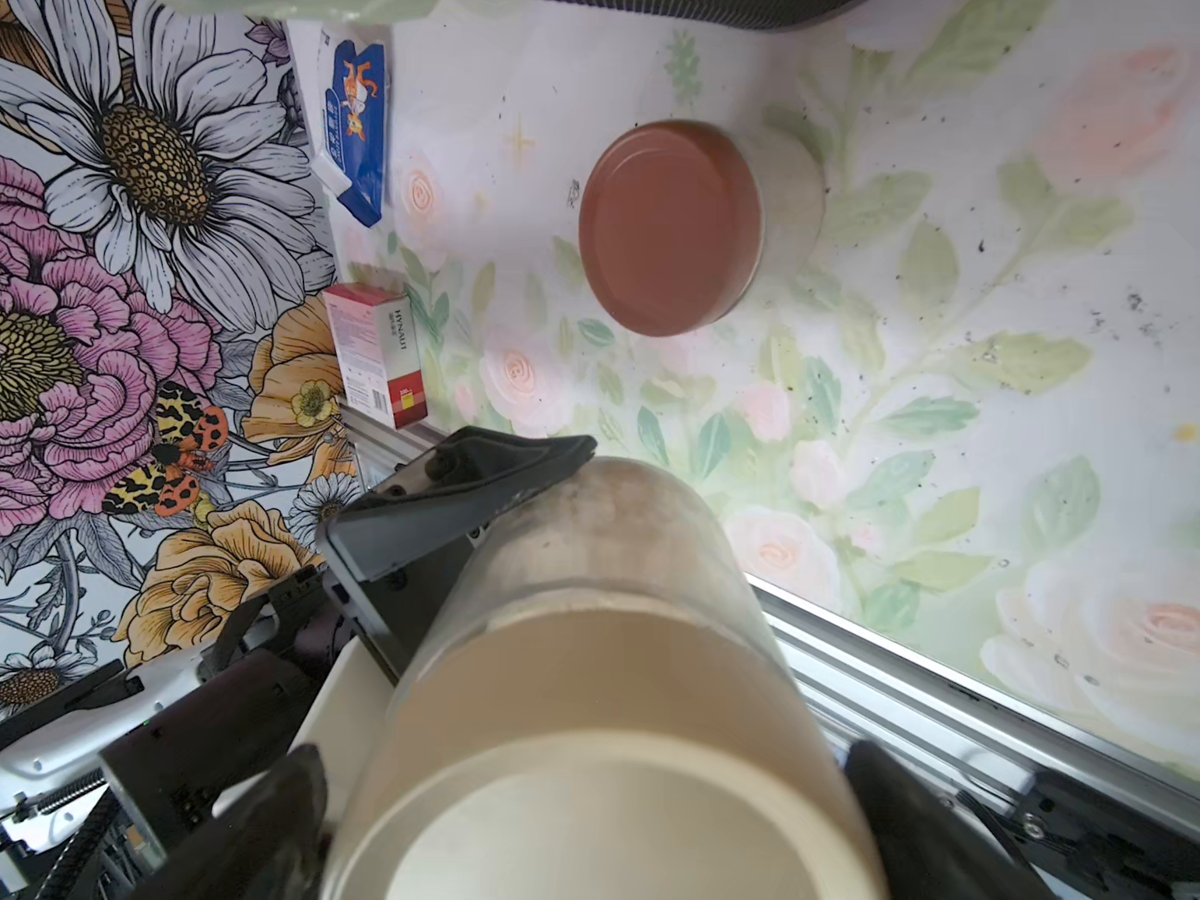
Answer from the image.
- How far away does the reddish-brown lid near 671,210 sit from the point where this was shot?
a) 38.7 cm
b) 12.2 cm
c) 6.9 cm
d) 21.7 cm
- d) 21.7 cm
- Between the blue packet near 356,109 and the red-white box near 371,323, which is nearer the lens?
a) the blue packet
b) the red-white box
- a) the blue packet
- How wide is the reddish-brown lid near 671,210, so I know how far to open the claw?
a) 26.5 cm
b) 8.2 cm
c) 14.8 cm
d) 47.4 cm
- b) 8.2 cm
